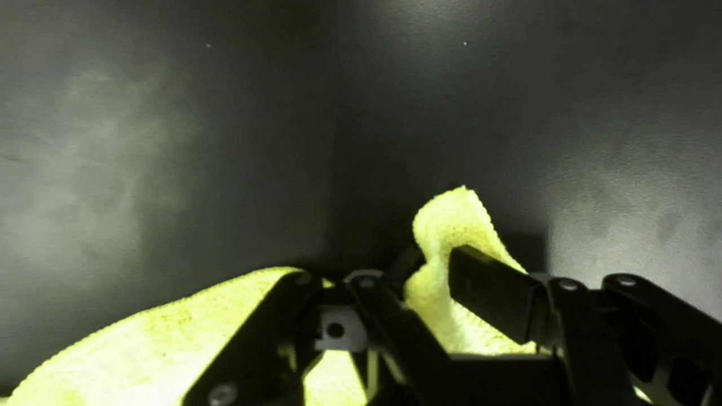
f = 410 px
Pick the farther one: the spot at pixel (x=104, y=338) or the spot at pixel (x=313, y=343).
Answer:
The spot at pixel (x=104, y=338).
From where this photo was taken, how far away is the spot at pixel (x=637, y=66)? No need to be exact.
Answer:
Around 6 in.
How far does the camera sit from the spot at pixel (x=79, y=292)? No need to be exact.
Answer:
Around 7 in.
